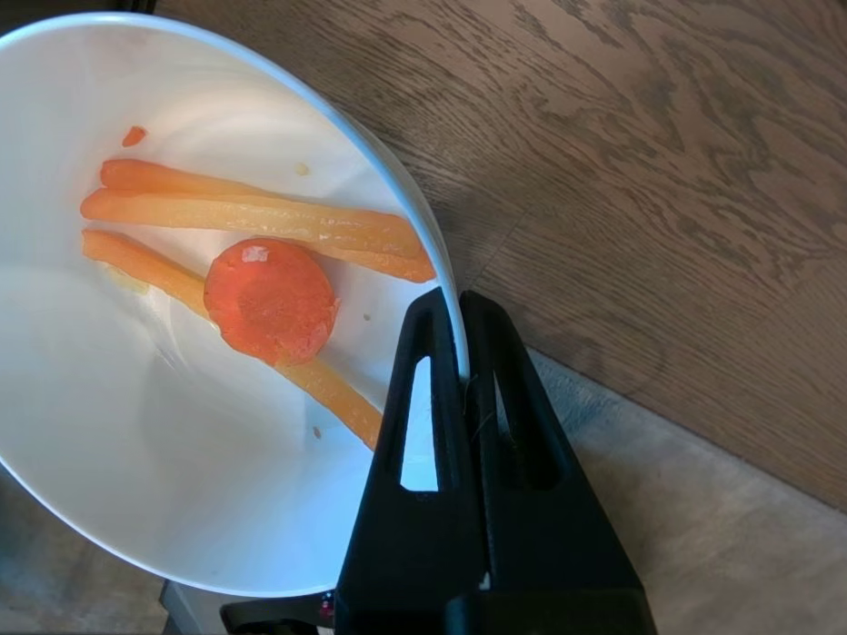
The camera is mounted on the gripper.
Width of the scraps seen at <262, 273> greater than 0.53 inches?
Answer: yes
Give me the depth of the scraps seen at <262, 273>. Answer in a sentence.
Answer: Measured from the camera, the scraps seen at <262, 273> is 5.3 inches away.
